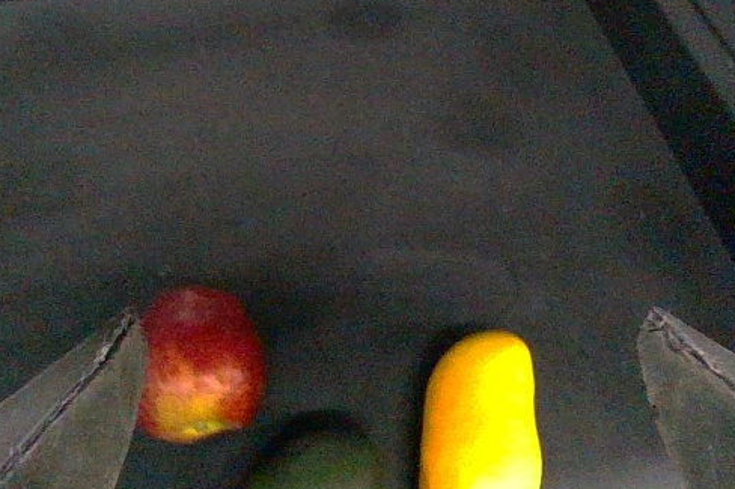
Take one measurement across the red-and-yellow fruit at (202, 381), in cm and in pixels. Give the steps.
Physical size ~ 8.1 cm
Edges: (200, 438), (207, 287)
Size in the image = sqrt((207 - 200)**2 + (438 - 287)**2) = 151 px
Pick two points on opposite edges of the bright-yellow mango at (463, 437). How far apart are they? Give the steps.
Physical size ~ 6.2 cm
Edges: (420, 437), (538, 437)
Size in the image = 538 - 420 = 118 px
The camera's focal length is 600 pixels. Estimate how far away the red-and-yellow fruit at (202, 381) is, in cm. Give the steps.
Depth = focal length * physical size / size in the image = 600 * 8.1 / 151 = 32.2 cm
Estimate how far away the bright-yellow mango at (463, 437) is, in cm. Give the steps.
Depth = focal length * physical size / size in the image = 600 * 6.2 / 118 = 31.5 cm
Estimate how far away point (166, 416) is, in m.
0.31
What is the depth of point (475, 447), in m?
0.31
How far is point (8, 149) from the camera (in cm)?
47.3
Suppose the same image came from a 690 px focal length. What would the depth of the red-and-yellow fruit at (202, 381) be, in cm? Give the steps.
Depth = focal length * physical size / size in the image = 690 * 8.1 / 151 = 37.0 cm
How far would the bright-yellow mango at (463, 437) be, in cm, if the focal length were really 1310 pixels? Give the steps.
Depth = focal length * physical size / size in the image = 1310 * 6.2 / 118 = 68.8 cm
